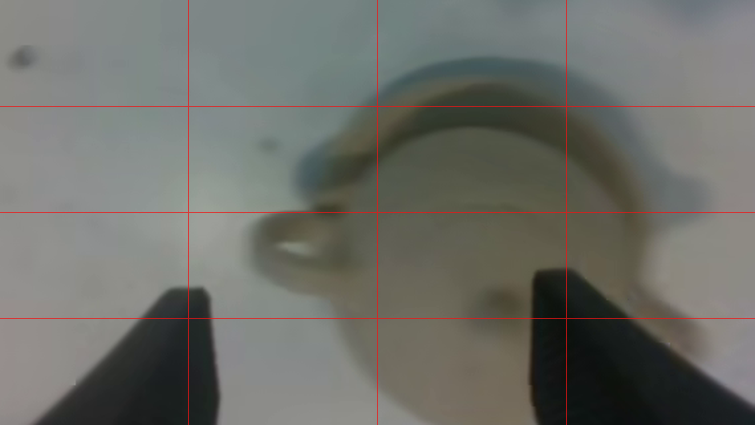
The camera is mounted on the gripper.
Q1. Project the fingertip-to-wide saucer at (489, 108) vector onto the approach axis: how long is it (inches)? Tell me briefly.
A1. 5.5 inches along the approach axis.

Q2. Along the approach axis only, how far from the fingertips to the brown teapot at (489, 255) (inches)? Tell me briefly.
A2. Roughly 4.4 inches ahead of the tips.

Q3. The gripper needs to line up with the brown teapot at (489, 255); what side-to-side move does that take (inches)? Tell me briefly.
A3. From here, 1.8 inches right.

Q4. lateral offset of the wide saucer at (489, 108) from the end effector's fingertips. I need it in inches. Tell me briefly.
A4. 1.9 inches right.

